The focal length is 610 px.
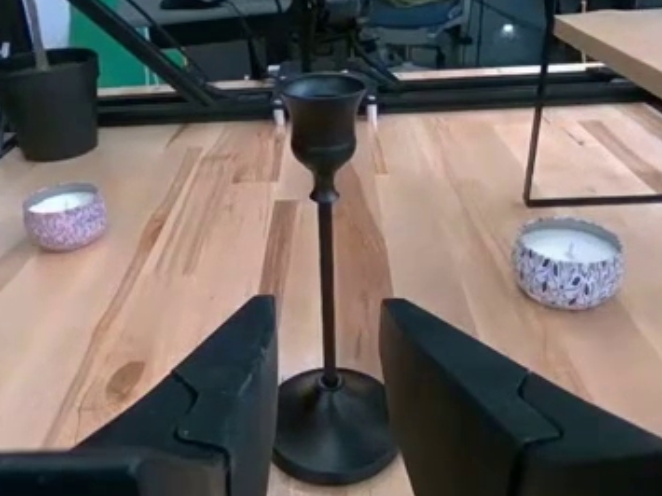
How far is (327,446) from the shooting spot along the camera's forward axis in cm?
27.9

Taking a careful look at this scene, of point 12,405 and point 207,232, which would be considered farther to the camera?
point 207,232

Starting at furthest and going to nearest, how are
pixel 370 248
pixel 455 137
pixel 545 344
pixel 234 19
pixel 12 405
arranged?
pixel 234 19 → pixel 455 137 → pixel 370 248 → pixel 545 344 → pixel 12 405

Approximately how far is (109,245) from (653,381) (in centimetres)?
37.2

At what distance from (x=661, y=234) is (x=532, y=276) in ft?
0.456

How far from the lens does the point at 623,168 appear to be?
0.553 metres

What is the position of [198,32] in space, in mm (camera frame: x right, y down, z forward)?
(-242, -393, 1070)

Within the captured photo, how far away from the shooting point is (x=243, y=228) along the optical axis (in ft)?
1.580

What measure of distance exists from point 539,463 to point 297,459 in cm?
23.2

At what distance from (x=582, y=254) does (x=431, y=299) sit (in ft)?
0.305

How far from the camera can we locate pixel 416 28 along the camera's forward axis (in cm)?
297.3

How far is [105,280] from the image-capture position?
16.56 inches

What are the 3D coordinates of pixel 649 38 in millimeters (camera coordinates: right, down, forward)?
(180, -119, 351)

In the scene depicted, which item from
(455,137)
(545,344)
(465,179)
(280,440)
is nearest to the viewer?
(280,440)

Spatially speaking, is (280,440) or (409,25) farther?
(409,25)

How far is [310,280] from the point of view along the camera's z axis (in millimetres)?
414

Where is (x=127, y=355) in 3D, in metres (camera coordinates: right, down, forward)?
(-0.119, 0.063, 0.350)

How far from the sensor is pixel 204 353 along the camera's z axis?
80mm

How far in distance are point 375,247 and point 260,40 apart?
2.457ft

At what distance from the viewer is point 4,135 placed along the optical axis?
66.8 cm

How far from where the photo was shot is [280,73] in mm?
792

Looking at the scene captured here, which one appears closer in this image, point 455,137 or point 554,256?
point 554,256

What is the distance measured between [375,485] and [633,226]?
304 millimetres
